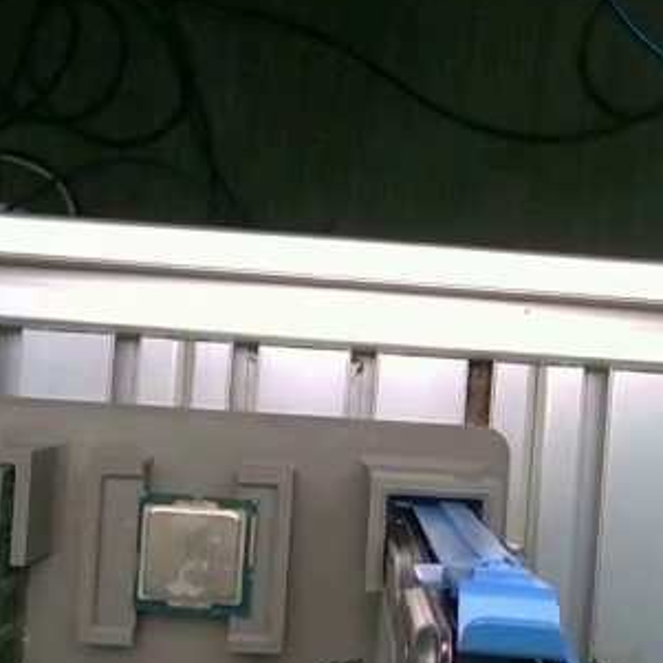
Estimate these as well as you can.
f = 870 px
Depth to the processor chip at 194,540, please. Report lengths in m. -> 0.274 m
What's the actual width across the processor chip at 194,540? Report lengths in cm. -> 3.5 cm
